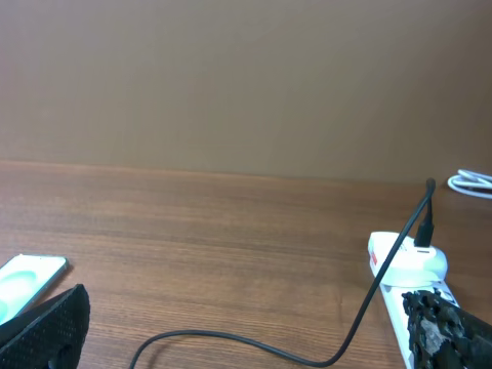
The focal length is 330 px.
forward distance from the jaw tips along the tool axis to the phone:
19.3 centimeters
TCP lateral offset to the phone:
left by 24.8 centimeters
